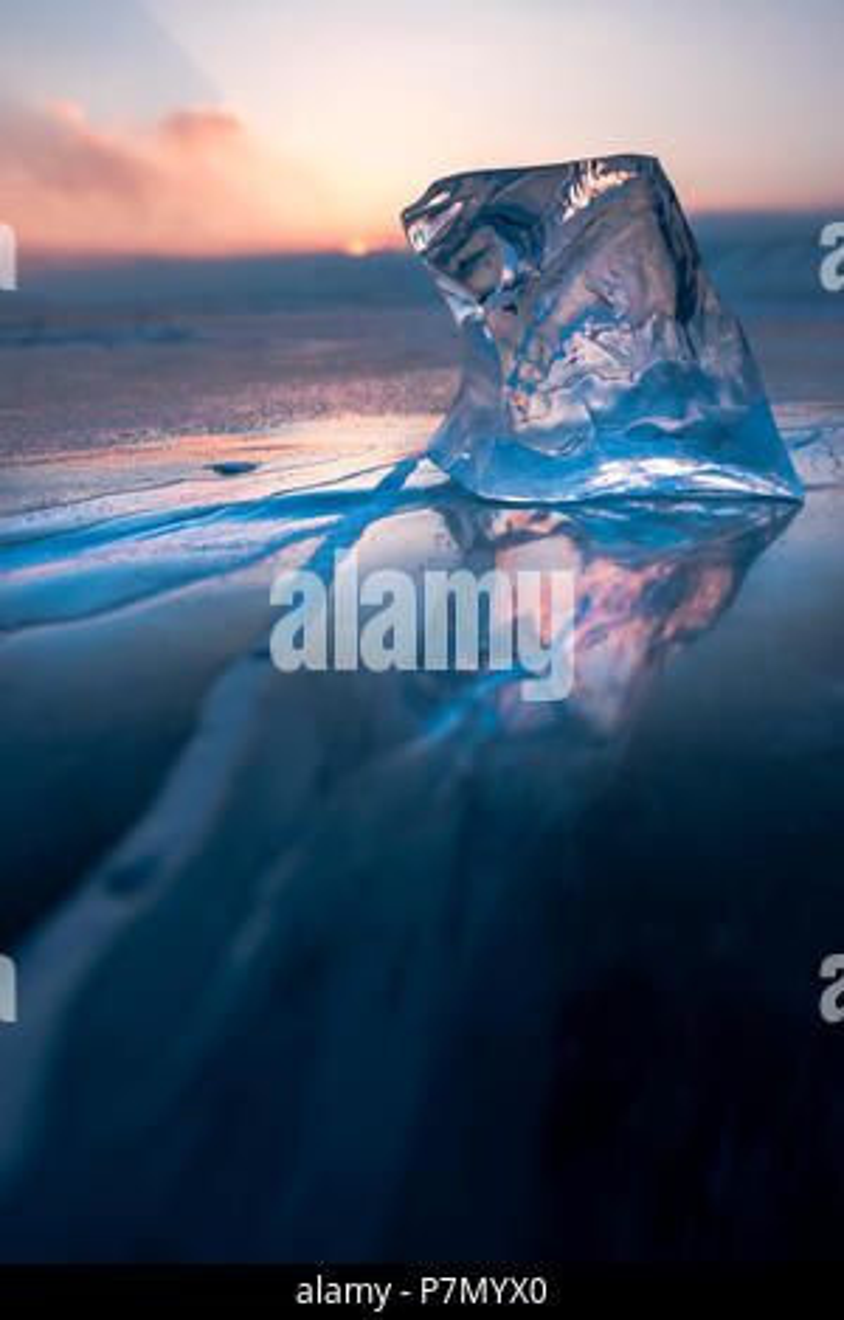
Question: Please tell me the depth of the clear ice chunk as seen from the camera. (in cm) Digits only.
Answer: 72.8

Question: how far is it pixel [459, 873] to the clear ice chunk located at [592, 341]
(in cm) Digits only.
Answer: 53.1

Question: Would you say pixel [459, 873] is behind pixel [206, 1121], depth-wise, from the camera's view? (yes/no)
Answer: Yes.

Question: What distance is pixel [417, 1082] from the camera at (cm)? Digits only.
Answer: 27.6

